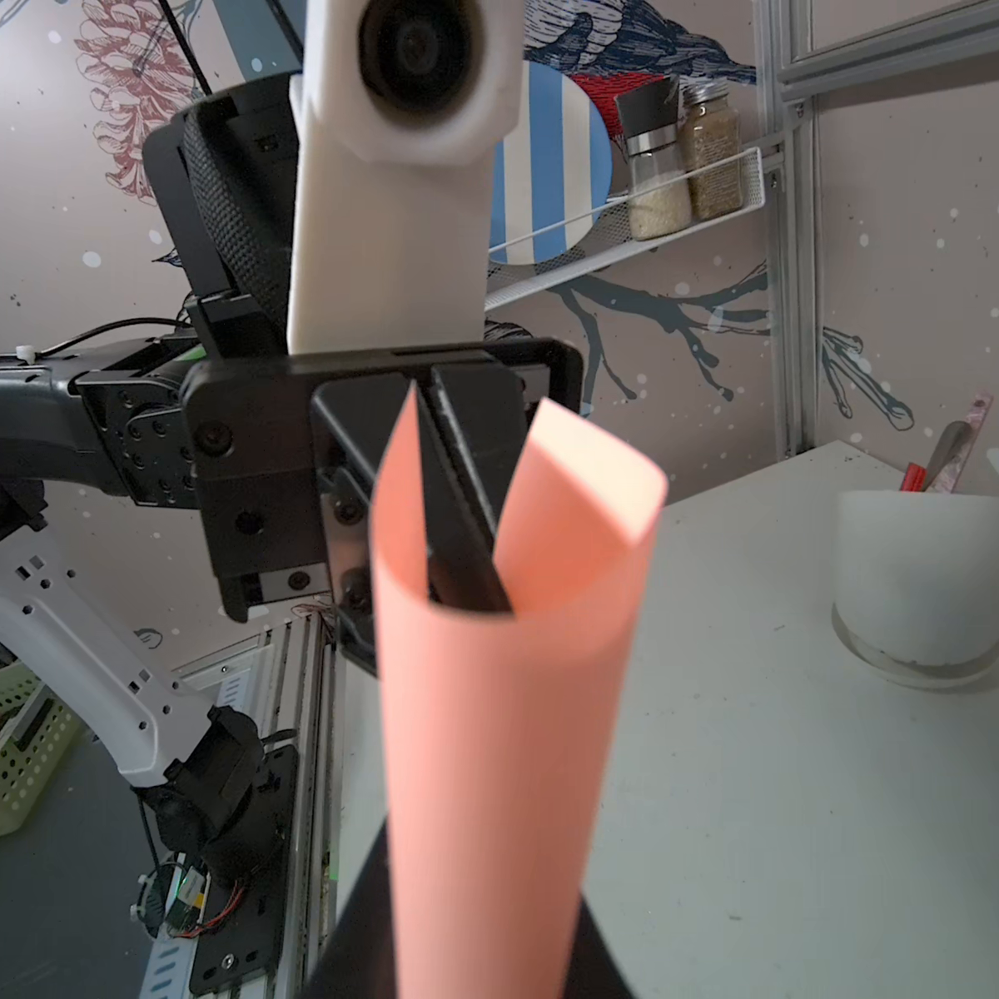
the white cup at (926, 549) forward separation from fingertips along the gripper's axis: 0.275m
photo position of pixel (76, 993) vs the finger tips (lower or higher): lower
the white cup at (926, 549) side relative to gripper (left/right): right
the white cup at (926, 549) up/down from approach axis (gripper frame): 0.120m down
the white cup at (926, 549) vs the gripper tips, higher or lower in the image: higher
